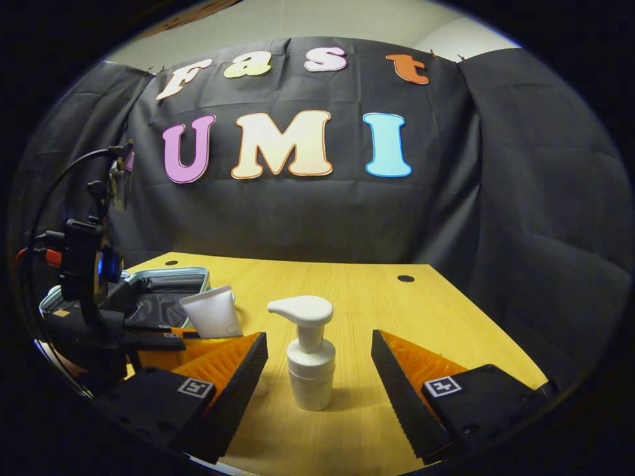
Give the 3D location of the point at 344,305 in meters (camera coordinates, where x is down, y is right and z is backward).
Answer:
(0.182, 0.065, -0.481)

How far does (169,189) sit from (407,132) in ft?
3.346

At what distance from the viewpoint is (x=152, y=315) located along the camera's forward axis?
1.081ft

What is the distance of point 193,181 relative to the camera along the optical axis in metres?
0.726

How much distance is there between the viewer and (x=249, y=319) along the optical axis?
0.409m

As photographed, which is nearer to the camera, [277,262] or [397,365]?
[397,365]

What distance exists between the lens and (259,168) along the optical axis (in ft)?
2.356

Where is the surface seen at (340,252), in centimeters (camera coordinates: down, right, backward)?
(6.0, 8.4, -78.0)

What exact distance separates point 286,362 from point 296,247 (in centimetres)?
53.4

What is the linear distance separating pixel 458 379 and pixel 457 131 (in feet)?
3.283

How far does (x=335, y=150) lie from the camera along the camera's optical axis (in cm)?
71.1

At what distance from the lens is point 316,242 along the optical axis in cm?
77.5

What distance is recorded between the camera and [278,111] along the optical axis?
70.2 cm

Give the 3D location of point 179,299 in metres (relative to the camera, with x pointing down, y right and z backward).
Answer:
(0.164, -0.336, -0.417)

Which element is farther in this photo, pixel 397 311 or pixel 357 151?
pixel 357 151

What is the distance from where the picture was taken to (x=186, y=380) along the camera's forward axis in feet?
0.204

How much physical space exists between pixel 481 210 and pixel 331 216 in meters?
0.650

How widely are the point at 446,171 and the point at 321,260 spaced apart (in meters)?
0.644

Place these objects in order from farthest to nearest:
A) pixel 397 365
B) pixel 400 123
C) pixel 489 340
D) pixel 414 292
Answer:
pixel 400 123, pixel 414 292, pixel 489 340, pixel 397 365

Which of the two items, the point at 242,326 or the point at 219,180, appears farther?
the point at 219,180

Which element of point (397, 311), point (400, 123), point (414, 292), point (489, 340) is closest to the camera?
point (489, 340)

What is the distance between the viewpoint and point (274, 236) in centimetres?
77.8

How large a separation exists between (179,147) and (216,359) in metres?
0.967
